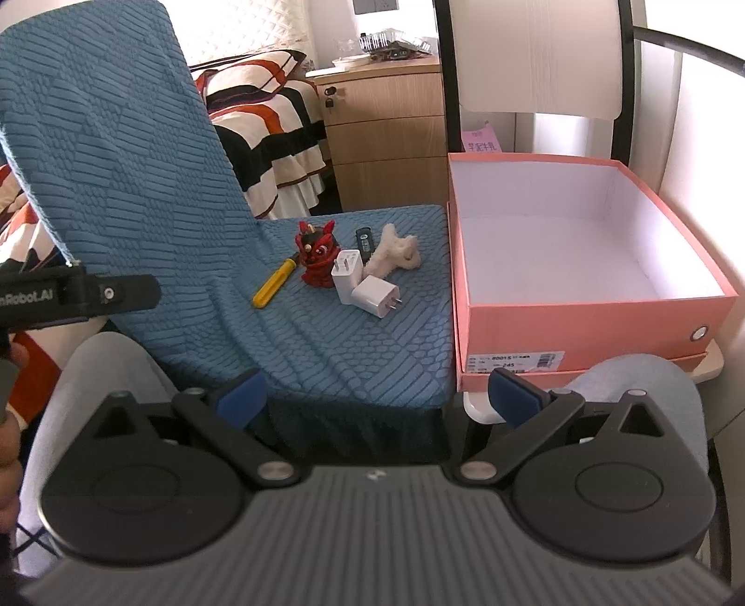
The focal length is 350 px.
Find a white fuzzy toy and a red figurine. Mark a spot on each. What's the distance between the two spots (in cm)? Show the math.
White fuzzy toy: pixel (394, 252), depth: about 47.1 cm
Red figurine: pixel (318, 257), depth: about 45.0 cm
Difference across the image: about 10.1 cm
Depth difference = 47.1 - 45.0 = 2.1 cm
Distance = sqrt(difference across the image^2 + depth difference^2) = sqrt(10.1^2 + 2.1^2) = 10.3 cm
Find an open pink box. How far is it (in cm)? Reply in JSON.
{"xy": [582, 261], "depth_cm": 46.2}
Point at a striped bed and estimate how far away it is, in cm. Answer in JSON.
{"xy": [275, 126], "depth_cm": 84.5}
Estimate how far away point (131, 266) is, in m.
0.358
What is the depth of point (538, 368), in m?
0.299
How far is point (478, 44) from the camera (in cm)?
41.3
